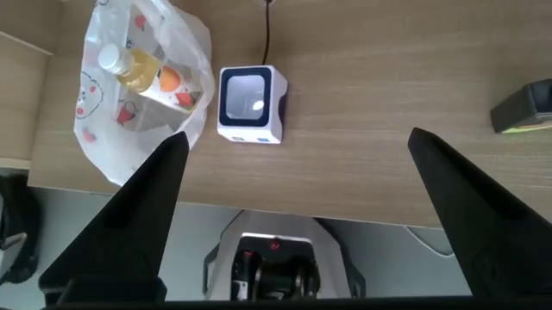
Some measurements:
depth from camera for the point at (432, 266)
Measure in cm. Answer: It's roughly 100.5 cm from the lens.
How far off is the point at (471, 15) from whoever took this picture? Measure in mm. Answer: 391 mm, roughly.
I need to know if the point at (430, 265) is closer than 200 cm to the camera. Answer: Yes.
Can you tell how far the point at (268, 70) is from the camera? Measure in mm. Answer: That's 409 mm.
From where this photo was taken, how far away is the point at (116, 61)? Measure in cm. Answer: I'd say 36.7 cm.
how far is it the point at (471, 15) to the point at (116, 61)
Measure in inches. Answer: ~19.3 in
